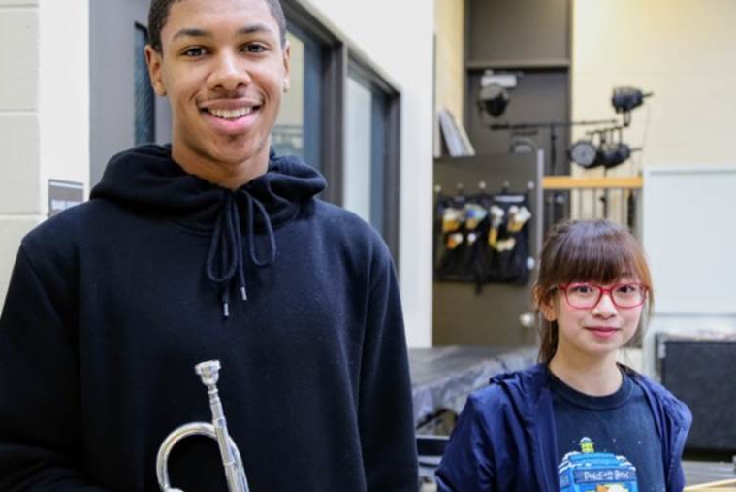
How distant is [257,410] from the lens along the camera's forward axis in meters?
0.96

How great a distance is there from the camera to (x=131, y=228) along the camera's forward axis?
3.21 ft

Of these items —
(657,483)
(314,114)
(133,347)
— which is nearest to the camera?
(133,347)

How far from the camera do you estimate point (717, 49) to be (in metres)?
8.74

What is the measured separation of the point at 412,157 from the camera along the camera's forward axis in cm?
568

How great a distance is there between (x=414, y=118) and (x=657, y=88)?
4.26 metres

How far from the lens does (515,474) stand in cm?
141

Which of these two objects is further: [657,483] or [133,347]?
[657,483]

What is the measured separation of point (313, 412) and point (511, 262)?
5.06 metres

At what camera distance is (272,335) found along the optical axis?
97 cm

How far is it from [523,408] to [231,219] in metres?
0.68

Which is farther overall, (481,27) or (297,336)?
(481,27)

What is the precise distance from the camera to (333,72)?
4103 mm

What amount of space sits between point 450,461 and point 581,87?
807 cm

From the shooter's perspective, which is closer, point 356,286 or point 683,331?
point 356,286

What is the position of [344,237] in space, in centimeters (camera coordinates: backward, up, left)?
(-107, 1, 3)

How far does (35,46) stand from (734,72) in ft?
27.6

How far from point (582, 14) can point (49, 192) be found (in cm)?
819

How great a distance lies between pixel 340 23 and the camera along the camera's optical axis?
406 centimetres

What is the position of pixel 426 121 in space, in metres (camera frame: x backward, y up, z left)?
(-5.84, 0.83, -0.39)

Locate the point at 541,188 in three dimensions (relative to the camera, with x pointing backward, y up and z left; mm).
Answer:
(-5932, 390, -1185)

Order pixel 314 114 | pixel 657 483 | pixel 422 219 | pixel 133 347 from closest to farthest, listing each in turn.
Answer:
pixel 133 347
pixel 657 483
pixel 314 114
pixel 422 219

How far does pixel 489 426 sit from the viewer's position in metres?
1.45
